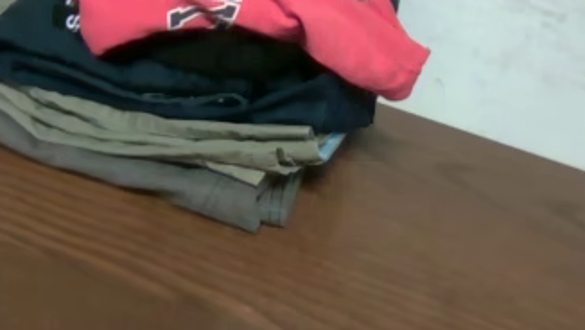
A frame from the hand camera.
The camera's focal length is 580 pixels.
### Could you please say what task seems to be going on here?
It looks like clothes are being folded or stacked on a table.

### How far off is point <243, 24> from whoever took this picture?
Estimated at 38.0 cm.

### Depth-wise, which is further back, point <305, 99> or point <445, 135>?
Point <445, 135>, it's more distant.

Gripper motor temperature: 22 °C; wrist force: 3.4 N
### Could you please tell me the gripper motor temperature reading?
It is 22 °C.

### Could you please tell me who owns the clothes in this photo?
Sorry, the photo can't show that.

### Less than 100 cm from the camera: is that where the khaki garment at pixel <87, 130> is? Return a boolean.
True

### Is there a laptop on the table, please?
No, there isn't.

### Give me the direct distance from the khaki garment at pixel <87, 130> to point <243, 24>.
That's roughly 12.4 cm.

